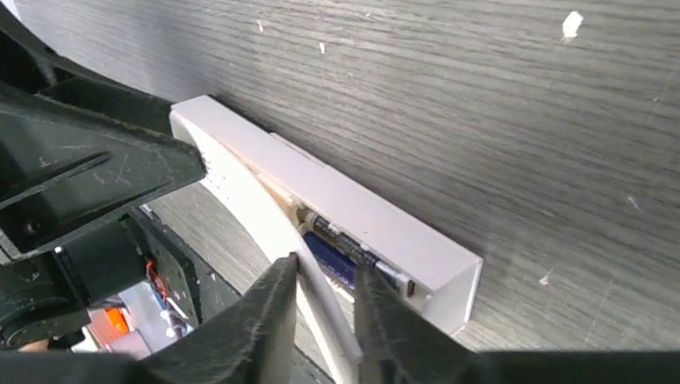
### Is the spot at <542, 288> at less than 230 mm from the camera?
yes

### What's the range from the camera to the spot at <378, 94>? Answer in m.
Maybe 0.149 m.

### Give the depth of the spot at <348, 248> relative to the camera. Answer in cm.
Close to 14.8 cm.

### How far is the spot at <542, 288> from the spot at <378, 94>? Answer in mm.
Roughly 70 mm in a straight line.

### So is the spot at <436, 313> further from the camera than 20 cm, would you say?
no

